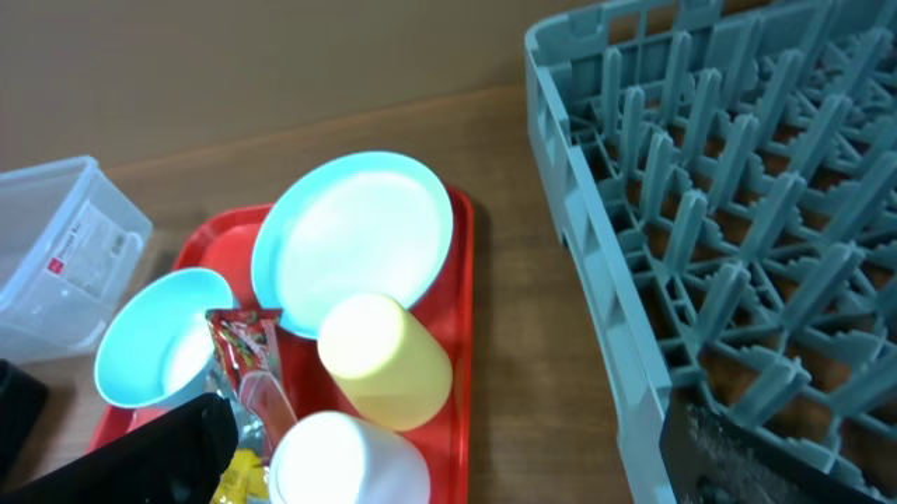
Prompt: Is the red tray near (216,249) to the left or right of the yellow cup near (384,359) in the image?
Response: left

Prompt: Lateral avoidance of the white cup near (344,462): which direction should the gripper move?
Response: right

Prompt: I need the gripper to get away from the white cup near (344,462). In the image, should it go down or up?
Response: up

Prompt: The white cup near (344,462) is fixed. To meet it, should the red tray near (216,249) go farther from the camera or closer to the camera? Reply with one of those two words.
Response: closer

Prompt: The yellow cup near (384,359) is fixed in place. Closer to the camera or farther from it: which way does the red tray near (216,249) have to go to reach it?
Response: closer

